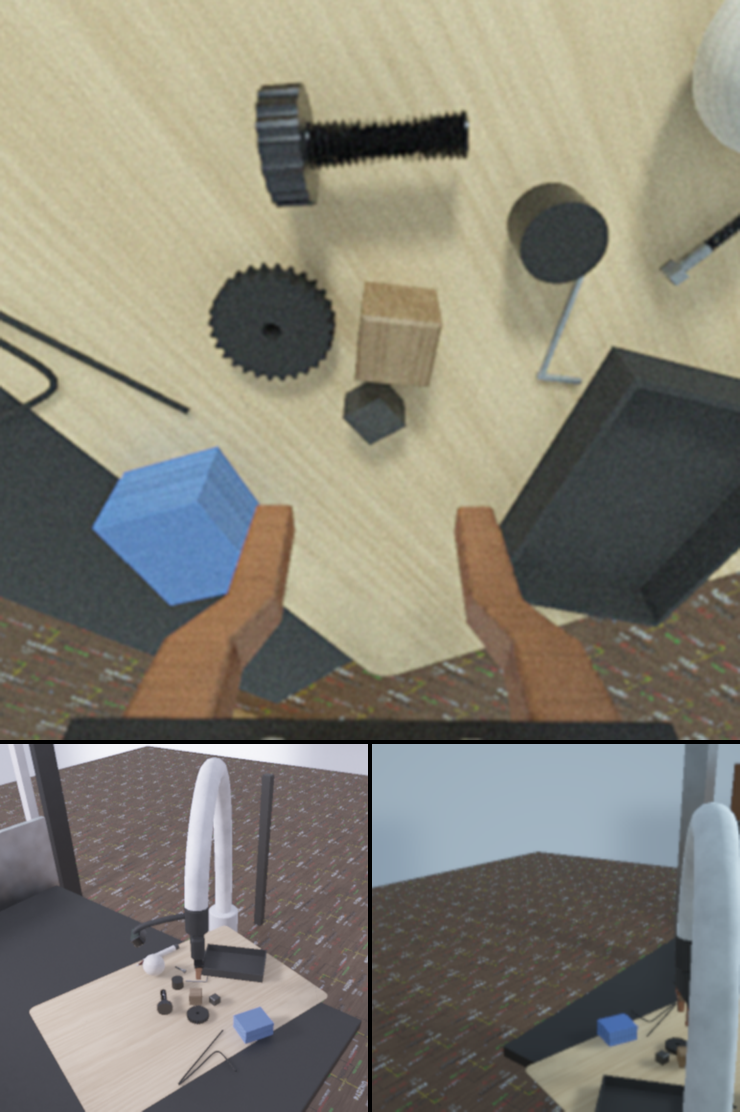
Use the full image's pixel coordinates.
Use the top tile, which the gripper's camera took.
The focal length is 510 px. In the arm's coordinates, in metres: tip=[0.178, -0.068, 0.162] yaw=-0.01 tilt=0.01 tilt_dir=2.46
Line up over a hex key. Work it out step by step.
Hex key: at (556, 338)
Going straight down, the gripper lands at: (378, 368)
Offset right in the picture ≈ 0.079 m
Offset up in the picture ≈ -0.002 m
Picture right, in the arm's axes = (cos(yaw), sin(yaw)) = (cos(-0.01), sin(-0.01)) = (1.000, -0.010)
Picture up, in the arm's axes = (-sin(yaw), cos(yaw)) = (0.010, 1.000)
Move = offset right × picture right + offset up × picture up = 0.079 × (1.000, -0.010) + (-0.002) × (0.010, 1.000) = (0.079, -0.003) m
New position = tip + move = (0.178, -0.068) + (0.079, -0.003) = (0.257, -0.071) m
Length of the move = √(0.079² + (-0.003)²) = 0.079 m
Lined up to begin with (within 0.02 m)? 0.079 ≥ 0.02, so no
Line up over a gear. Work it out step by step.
Gear: at (283, 306)
Going straight down, the gripper lands at: (378, 368)
Offset right in the picture ≈ -0.039 m
Offset up in the picture ≈ 0.017 m
Picture right, in the arm's axes = (cos(yaw), sin(yaw)) = (cos(-0.01), sin(-0.01)) = (1.000, -0.010)
Picture up, in the arm's axes = (-sin(yaw), cos(yaw)) = (0.010, 1.000)
Move = offset right × picture right + offset up × picture up = -0.039 × (1.000, -0.010) + 0.017 × (0.010, 1.000) = (-0.039, 0.017) m
New position = tip + move = (0.178, -0.068) + (-0.039, 0.017) = (0.139, -0.051) m
Length of the move = √((-0.039)² + 0.017²) = 0.043 m
Lined up to begin with (within 0.02 m)? 0.043 ≥ 0.02, so no
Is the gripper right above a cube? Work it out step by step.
Cube: at (397, 334)
Going straight down, the gripper lands at: (378, 368)
Offset right in the picture ≈ 0.007 m
Offset up in the picture ≈ 0.016 m
Picture right, in the arm's axes = (cos(yaw), sin(yaw)) = (cos(-0.01), sin(-0.01)) = (1.000, -0.010)
Picture up, in the arm's axes = (-sin(yaw), cos(yaw)) = (0.010, 1.000)
Move = offset right × picture right + offset up × picture up = 0.007 × (1.000, -0.010) + 0.016 × (0.010, 1.000) = (0.007, 0.016) m
New position = tip + move = (0.178, -0.068) + (0.007, 0.016) = (0.185, -0.052) m
Length of the move = √(0.007² + 0.016²) = 0.017 m
Lined up (within 0.02 m)? 0.017 < 0.02, so yes
